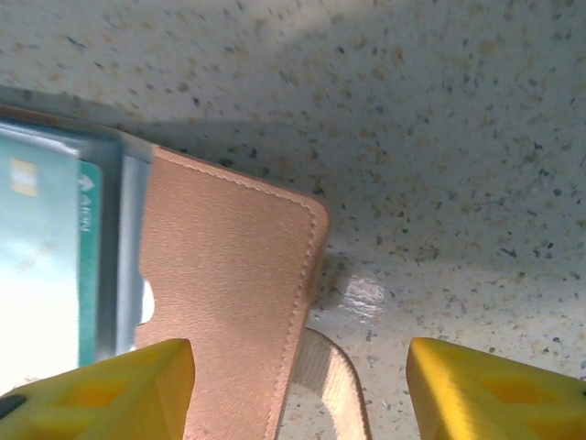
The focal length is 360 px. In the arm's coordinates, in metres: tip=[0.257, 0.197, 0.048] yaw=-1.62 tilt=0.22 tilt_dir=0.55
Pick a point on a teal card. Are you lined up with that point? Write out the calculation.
Teal card: pixel (90, 185)
Going straight down, the gripper lands at: (307, 315)
Gap right in the image ≈ -0.068 m
Gap up in the image ≈ 0.040 m
Image right, in the arm's axes = (cos(yaw), sin(yaw)) = (cos(-1.62), sin(-1.62)) = (-0.049, -0.999)
Image up, in the arm's axes = (-sin(yaw), cos(yaw)) = (0.999, -0.049)
Move = gap right × image right + gap up × image up = -0.068 × (-0.049, -0.999) + 0.040 × (0.999, -0.049) = (0.043, 0.066) m
Goal = tip + move = (0.257, 0.197) + (0.043, 0.066) = (0.300, 0.263) m
Distance to move = √(0.043² + 0.066²) = 0.079 m
Lined up (within 0.02 m)? 0.079 ≥ 0.02, so no
